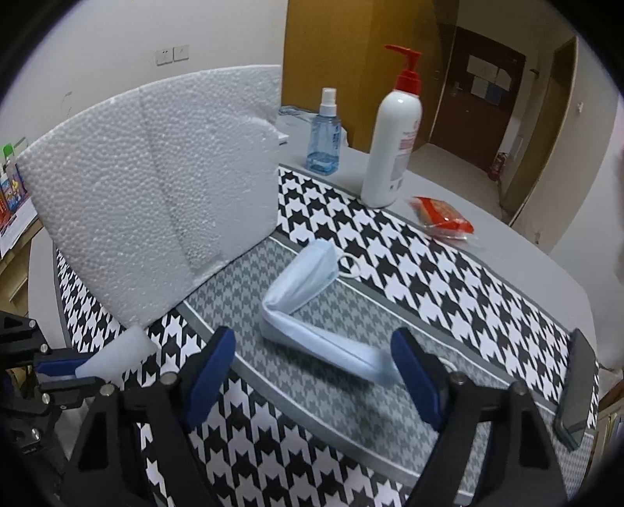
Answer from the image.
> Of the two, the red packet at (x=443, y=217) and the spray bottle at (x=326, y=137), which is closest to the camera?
The red packet is closer.
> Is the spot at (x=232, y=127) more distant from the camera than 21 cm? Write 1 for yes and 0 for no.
0
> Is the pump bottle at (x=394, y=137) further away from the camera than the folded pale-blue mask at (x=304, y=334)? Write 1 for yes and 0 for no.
1
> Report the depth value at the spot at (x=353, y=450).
Roughly 11.7 cm.
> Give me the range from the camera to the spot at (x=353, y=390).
Maybe 14.5 cm.
